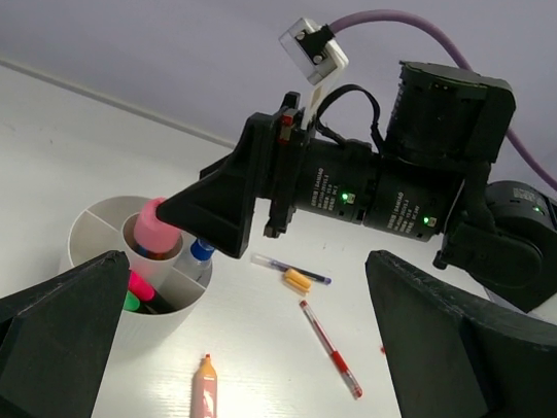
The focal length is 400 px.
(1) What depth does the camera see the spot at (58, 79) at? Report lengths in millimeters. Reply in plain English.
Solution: 659 mm.
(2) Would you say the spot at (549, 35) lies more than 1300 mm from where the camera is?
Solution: no
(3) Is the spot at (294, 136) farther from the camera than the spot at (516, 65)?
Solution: no
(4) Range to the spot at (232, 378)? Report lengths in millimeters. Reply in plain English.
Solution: It's about 456 mm away.
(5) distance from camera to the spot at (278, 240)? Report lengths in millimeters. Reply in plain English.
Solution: Somewhere near 660 mm.
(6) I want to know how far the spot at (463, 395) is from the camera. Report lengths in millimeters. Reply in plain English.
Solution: Estimated at 81 mm.
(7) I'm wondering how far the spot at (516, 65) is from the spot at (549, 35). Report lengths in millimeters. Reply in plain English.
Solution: About 65 mm apart.
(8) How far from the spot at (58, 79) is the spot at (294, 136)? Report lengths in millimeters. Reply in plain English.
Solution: approx 579 mm
